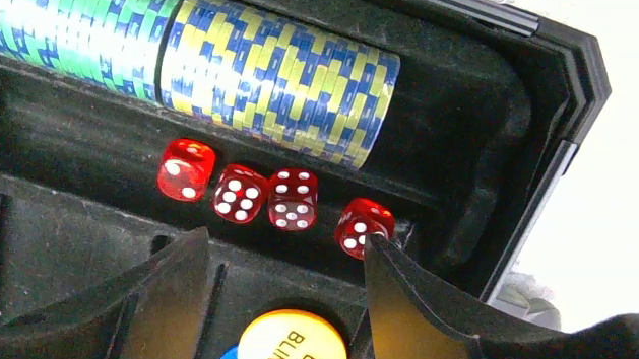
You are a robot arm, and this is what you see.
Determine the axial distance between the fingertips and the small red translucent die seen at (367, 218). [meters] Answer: ~0.014 meters
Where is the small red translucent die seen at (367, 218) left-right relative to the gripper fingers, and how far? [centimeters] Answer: 3.0 centimeters to the right
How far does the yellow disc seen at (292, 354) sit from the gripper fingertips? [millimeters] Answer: ~72 millimeters
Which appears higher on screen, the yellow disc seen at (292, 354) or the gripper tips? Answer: the gripper tips
